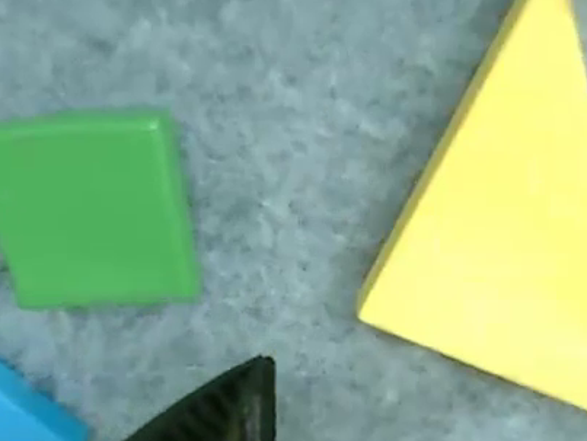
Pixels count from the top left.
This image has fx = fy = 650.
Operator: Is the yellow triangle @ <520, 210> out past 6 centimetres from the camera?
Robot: Yes
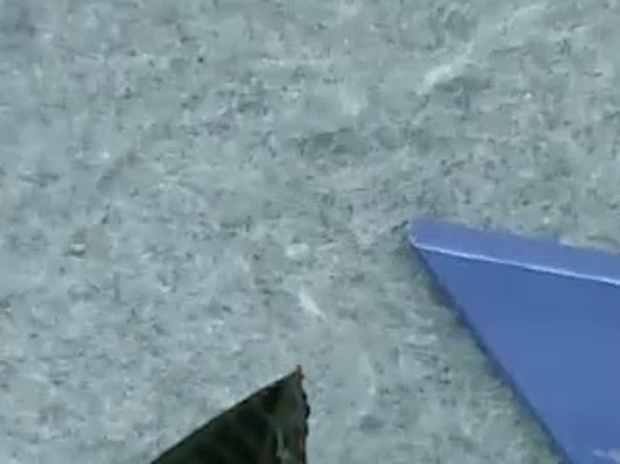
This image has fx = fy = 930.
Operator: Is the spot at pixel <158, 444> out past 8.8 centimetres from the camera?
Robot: Yes
